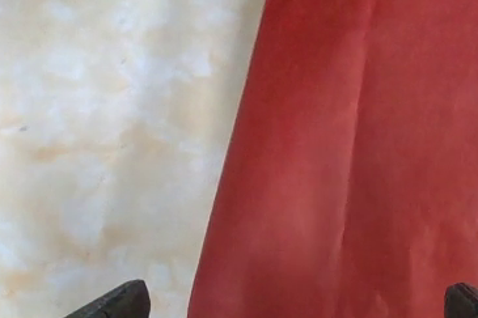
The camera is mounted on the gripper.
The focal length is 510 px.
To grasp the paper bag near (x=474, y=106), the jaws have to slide right.
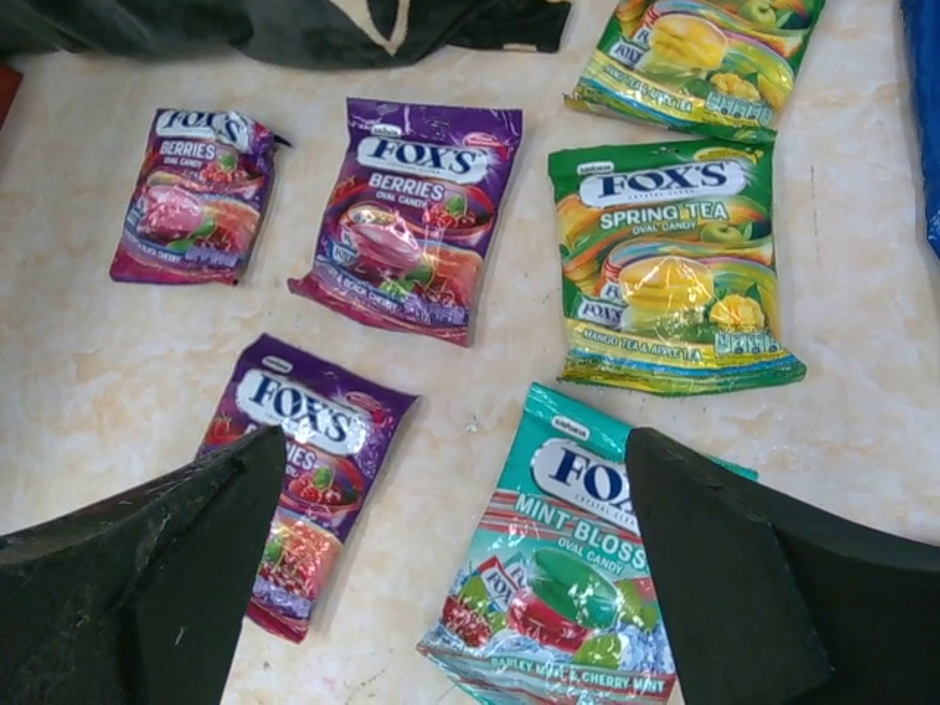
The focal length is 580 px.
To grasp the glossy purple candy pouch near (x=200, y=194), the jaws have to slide left.
